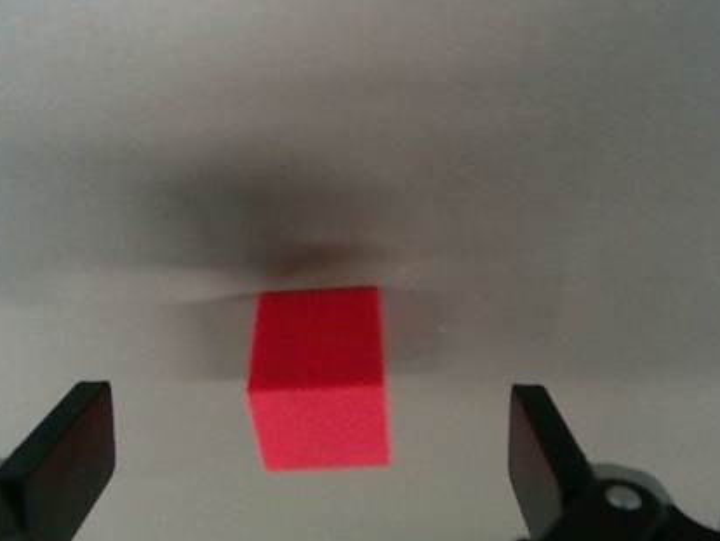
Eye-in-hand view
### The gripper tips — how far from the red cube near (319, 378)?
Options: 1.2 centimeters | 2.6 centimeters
1.2 centimeters

